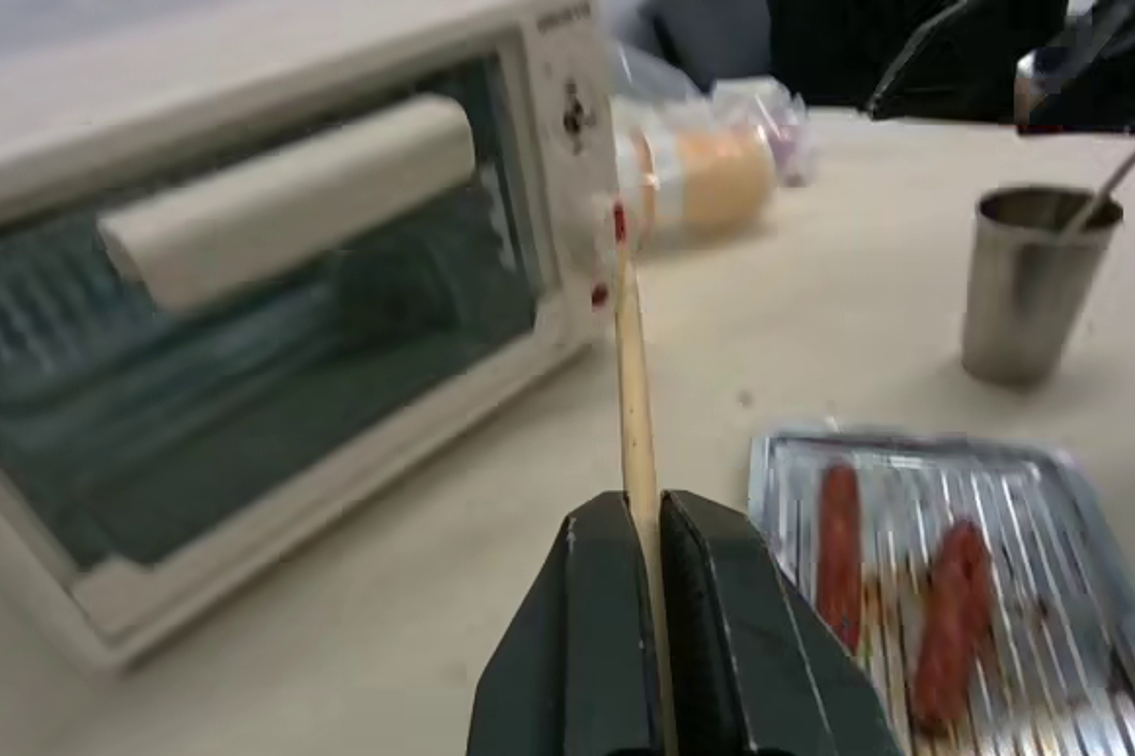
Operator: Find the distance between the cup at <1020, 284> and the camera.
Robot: 35.8cm
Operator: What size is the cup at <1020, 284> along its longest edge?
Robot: 9.7cm
